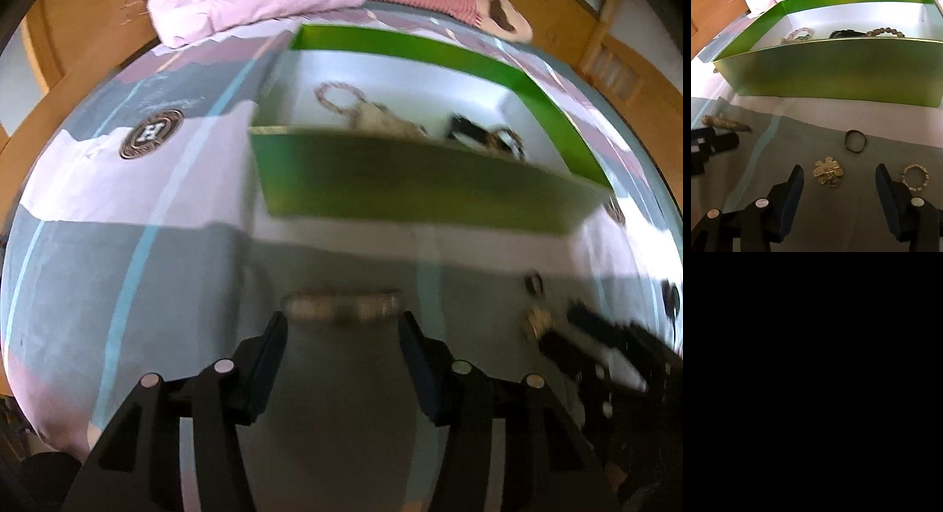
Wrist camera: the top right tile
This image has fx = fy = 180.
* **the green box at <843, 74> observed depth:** 6 in.
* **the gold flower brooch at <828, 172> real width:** 1 in.
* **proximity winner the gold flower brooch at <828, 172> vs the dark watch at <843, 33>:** The gold flower brooch.
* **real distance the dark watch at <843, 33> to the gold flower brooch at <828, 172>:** 7 in.
